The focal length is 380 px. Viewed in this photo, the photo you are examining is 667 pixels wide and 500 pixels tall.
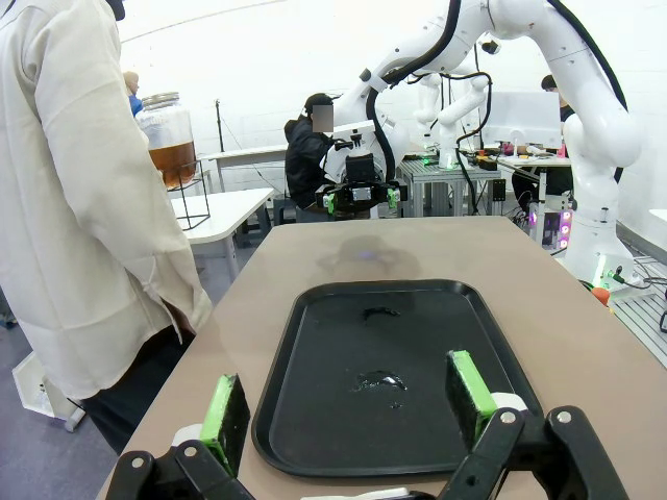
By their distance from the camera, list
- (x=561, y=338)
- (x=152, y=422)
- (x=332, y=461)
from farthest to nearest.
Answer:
(x=561, y=338), (x=152, y=422), (x=332, y=461)

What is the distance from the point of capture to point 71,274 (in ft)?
1.199

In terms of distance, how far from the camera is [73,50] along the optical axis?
273mm

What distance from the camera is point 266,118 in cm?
377.5

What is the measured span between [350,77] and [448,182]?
78.03 inches

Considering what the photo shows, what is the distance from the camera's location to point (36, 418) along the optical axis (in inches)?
49.31

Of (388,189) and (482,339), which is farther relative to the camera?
(388,189)

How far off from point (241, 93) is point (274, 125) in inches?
20.73

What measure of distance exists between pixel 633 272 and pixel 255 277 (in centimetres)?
84.2

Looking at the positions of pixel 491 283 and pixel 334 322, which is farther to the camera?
pixel 491 283

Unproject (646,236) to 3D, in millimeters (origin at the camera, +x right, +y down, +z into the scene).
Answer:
(2647, -295, 2507)

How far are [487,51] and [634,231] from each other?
6.771 feet

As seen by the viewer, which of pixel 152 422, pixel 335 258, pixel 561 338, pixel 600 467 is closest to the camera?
pixel 600 467

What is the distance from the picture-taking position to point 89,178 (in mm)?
323

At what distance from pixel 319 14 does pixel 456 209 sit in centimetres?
264.3

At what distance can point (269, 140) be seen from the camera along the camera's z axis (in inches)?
152.20

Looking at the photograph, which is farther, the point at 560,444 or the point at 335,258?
the point at 335,258

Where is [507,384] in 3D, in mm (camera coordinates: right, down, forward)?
(175, 121, 362)

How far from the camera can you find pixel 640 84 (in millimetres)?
2146

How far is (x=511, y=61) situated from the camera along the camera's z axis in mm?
3163

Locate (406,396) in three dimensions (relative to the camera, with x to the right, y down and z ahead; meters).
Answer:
(0.065, 0.127, 0.363)

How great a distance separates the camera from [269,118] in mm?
3775

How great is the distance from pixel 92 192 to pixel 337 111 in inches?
21.23
